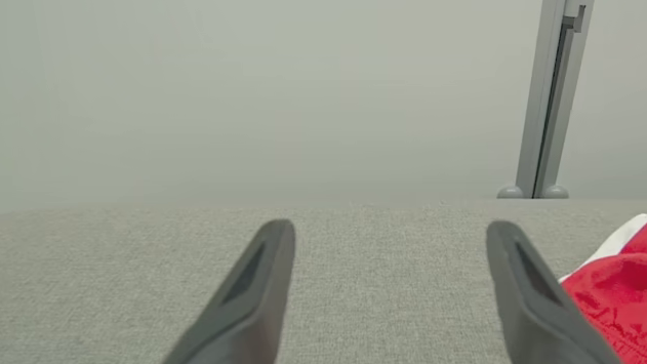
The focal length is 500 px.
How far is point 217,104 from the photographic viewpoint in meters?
0.744

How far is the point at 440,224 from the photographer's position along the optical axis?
15.75 inches

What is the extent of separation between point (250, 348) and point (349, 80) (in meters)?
0.651

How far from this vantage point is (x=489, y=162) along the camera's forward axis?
730 mm

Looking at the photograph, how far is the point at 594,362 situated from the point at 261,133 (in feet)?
2.323

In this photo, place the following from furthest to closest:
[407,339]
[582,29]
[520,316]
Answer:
[582,29] → [407,339] → [520,316]

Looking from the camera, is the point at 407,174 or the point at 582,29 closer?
the point at 582,29

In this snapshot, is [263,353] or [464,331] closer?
[263,353]

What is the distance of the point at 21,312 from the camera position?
33.8 centimetres

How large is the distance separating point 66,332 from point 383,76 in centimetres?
50.5

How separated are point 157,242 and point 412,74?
0.423m

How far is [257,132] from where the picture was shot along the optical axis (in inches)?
29.72

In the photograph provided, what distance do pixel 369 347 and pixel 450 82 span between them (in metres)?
0.496

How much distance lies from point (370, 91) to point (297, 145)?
13.5 cm

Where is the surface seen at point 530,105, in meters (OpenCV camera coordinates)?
(0.295, -0.111, 0.687)

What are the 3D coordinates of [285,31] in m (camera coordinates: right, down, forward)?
(-0.048, -0.198, 0.686)

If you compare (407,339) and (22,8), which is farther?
(22,8)

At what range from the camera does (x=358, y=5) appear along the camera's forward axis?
2.162 feet

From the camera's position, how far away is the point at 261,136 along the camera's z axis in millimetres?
757

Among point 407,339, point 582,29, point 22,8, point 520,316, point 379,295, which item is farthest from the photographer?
point 22,8

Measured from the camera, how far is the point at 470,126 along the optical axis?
710 millimetres

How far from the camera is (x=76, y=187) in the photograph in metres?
0.830

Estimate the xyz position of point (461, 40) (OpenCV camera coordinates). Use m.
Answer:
(0.185, -0.190, 0.661)
